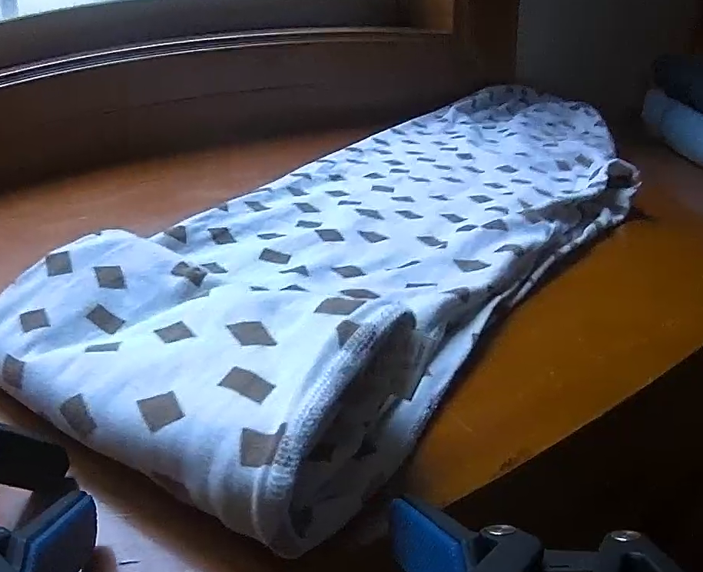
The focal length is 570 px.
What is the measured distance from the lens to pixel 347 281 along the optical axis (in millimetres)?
244

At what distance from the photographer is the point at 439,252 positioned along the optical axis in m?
0.255

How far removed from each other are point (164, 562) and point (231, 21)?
60.7 centimetres

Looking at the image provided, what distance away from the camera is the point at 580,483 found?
0.196 metres

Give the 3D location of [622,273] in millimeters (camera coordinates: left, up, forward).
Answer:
(-147, 11, 287)

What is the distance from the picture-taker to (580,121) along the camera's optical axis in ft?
1.878

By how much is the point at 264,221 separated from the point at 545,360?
0.158m

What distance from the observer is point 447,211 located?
0.318 m

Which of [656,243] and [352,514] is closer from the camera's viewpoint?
[352,514]

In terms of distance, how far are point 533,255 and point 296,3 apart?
510 mm

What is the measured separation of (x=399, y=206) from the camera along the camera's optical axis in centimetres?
31.9

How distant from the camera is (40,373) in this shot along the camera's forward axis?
165mm

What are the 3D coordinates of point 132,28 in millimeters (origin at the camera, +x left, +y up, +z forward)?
(217, 282, 537)

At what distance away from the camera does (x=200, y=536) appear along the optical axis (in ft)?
0.439

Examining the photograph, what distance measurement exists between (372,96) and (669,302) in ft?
1.448

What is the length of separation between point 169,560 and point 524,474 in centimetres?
10.9

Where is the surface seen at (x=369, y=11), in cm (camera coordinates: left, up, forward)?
(-3.5, 35.4, 68.6)

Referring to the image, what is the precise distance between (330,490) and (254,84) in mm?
488

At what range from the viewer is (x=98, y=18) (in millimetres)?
510

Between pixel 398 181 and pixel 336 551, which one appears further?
pixel 398 181

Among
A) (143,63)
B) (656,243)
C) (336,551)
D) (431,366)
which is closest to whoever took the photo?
(336,551)

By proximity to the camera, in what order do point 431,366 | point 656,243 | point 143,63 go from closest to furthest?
1. point 431,366
2. point 656,243
3. point 143,63
